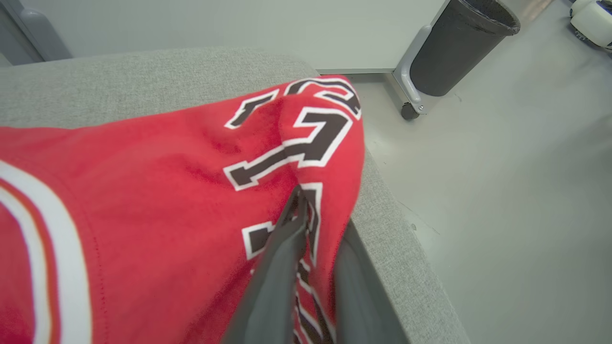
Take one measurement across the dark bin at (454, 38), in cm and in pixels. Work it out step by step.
Physical span ≈ 18.4 cm
Opposite edges: (438, 19), (476, 64)
Span in pixels = √((476 − 438)² + (64 − 19)²) = 59 px
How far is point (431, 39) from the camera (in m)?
0.747
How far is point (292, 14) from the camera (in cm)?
58.3
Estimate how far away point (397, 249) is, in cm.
20.1
